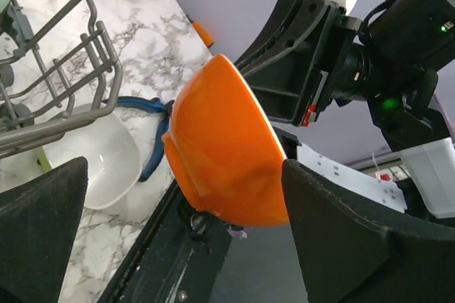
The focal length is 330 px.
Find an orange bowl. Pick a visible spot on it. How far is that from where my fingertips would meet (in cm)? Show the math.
Where the fingertips would meet: at (183, 166), depth: about 14.9 cm
Orange bowl: at (224, 151), depth: about 16.4 cm
Ahead = object depth - fingertip depth = 16.4 - 14.9 = 1.5 cm
Right of the fingertips: about 2.0 cm
Down from the fingertips: about -0.5 cm
Straight-line distance = sqrt(ahead^2 + right^2 + down^2) = sqrt(1.5^2 + 2.0^2 + (-0.5)^2) = 2.5 cm
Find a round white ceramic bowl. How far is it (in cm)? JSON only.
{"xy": [104, 141], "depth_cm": 38.0}
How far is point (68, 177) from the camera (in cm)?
12.8
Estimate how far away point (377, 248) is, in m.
0.069
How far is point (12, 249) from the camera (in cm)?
8.9
